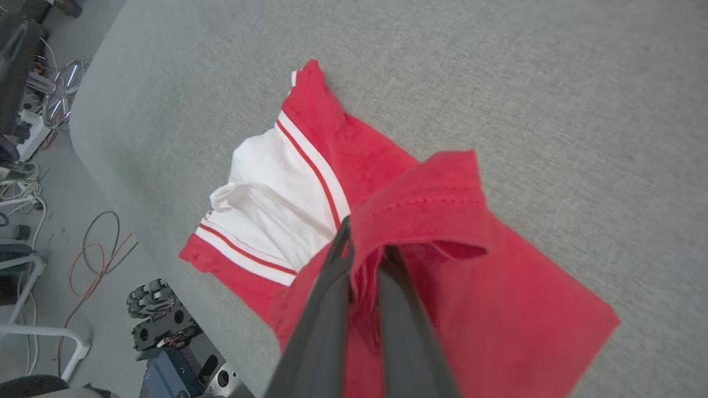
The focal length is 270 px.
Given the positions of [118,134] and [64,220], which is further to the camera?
[64,220]

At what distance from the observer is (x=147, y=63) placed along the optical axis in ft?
1.122

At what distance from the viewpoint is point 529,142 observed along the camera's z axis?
0.168 metres

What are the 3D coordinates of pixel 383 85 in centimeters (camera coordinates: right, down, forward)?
(2.3, -8.7, 20.9)

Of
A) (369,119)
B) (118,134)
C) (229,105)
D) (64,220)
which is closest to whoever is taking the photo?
(369,119)

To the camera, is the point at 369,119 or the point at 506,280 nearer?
the point at 506,280

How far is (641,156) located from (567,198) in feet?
0.152

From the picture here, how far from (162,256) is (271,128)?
191 millimetres

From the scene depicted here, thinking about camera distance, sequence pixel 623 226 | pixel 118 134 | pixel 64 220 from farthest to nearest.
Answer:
pixel 64 220 → pixel 118 134 → pixel 623 226

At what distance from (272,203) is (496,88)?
0.584 feet

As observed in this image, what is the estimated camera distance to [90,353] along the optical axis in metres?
1.059

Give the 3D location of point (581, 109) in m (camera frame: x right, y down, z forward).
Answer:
(0.140, -0.054, 0.162)

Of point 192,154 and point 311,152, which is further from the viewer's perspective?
point 192,154

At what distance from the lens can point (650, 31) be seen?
0.158 m

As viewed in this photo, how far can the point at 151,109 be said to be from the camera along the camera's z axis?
32.3 centimetres

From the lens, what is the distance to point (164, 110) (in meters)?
0.311

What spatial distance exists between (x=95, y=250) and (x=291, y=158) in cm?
139.7

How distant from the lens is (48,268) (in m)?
1.234

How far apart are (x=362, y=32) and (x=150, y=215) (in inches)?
11.78

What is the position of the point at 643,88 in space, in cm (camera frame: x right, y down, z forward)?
(17.4, -6.6, 15.3)

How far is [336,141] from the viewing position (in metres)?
0.201

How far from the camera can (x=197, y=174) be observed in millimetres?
274

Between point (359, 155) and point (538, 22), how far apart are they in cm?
15.3
